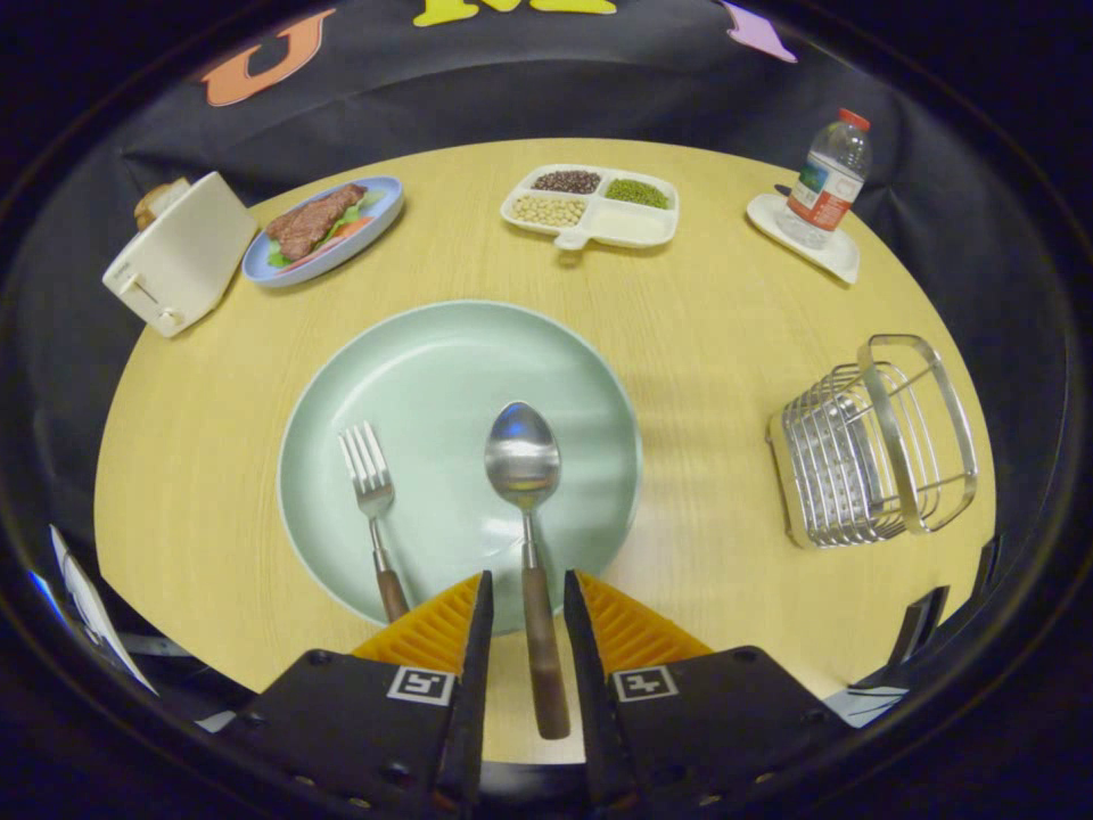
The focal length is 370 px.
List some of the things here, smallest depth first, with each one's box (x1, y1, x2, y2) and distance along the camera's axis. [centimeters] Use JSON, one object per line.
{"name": "metal spoon", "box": [485, 402, 570, 739], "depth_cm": 18.6}
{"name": "metal fork", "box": [338, 423, 409, 622], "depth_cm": 19.1}
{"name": "light green plate", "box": [278, 302, 642, 634], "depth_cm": 21.4}
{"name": "white divided tray", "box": [500, 164, 680, 251], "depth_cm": 27.1}
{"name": "steak", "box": [265, 184, 367, 261], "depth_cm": 28.1}
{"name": "blue oval plate", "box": [241, 175, 403, 288], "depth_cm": 32.3}

